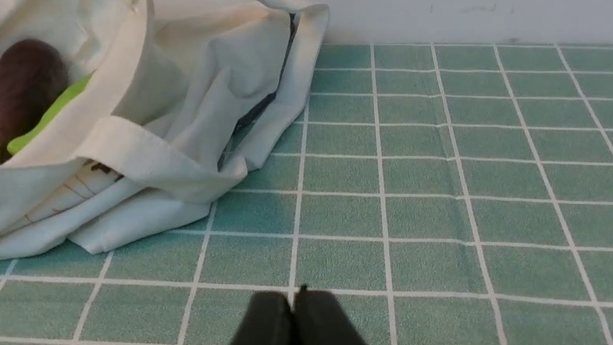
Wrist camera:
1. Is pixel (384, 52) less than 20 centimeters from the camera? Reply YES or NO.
NO
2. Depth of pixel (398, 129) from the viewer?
47.0 centimeters, roughly.
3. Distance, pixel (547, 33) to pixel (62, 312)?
They're about 43.5 centimeters apart.
